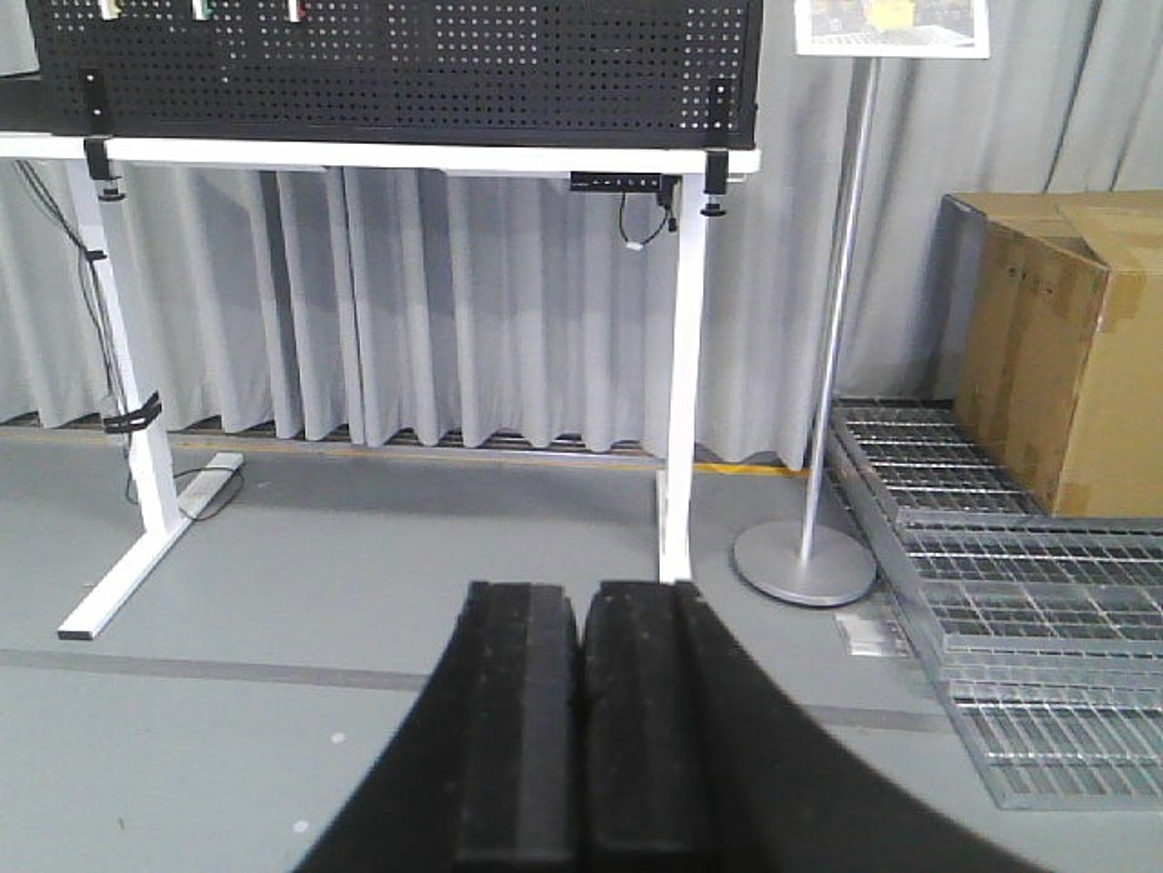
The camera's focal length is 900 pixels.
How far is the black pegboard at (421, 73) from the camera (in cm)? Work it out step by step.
Physical span: about 98.0 cm
Endpoints: (44, 73), (756, 73)
Apparent span = 756 - 44 = 712 px
Distance from the camera = focal length * physical span / apparent span = 900 * 98.0 / 712 = 123.9 cm
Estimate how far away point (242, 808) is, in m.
1.241
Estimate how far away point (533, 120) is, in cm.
125.5
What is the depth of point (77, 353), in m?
2.299
